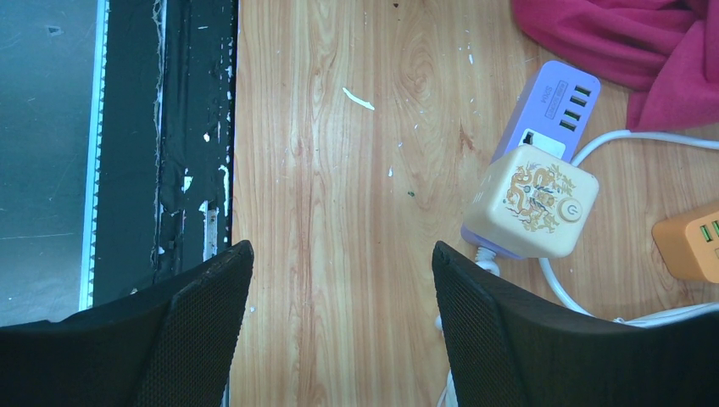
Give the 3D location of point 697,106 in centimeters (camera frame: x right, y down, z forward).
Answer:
(24.9, -6.9, 26.4)

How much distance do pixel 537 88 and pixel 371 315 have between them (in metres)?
0.226

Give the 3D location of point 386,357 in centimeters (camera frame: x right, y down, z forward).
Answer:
(2.5, 12.8, 29.8)

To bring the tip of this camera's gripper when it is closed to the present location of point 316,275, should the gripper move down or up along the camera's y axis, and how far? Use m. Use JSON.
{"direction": "down", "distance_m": 0.042}

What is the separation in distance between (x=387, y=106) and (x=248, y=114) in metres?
0.124

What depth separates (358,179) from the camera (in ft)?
1.033

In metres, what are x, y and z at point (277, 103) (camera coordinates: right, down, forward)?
(-0.070, -0.087, 0.325)

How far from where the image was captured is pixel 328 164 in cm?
31.7

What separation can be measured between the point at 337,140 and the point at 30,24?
31.1 cm

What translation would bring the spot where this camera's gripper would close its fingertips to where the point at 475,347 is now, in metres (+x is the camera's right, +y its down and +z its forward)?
(0.036, 0.018, -0.056)

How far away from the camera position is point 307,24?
0.332m

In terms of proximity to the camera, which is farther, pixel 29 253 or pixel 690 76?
pixel 29 253

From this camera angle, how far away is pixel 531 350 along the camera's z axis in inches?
2.48

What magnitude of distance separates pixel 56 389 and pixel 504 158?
23.5 centimetres

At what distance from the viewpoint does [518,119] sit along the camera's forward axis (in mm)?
288

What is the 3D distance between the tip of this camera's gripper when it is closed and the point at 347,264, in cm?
16.2

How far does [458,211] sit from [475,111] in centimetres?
8.9

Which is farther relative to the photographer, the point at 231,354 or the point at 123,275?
the point at 123,275

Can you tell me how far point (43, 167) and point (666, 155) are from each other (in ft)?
1.787

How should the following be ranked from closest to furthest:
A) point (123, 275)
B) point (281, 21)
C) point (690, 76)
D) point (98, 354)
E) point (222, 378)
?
point (98, 354)
point (222, 378)
point (690, 76)
point (123, 275)
point (281, 21)

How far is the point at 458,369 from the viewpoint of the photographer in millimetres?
109

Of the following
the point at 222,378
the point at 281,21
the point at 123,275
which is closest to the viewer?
the point at 222,378

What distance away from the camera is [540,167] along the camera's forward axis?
0.221 metres

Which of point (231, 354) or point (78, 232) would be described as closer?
point (231, 354)

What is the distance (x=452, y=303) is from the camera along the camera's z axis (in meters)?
0.115

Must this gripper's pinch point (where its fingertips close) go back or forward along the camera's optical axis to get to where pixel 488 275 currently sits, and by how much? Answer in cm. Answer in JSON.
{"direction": "back", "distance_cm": 4.5}

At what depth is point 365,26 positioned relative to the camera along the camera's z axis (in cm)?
33.0
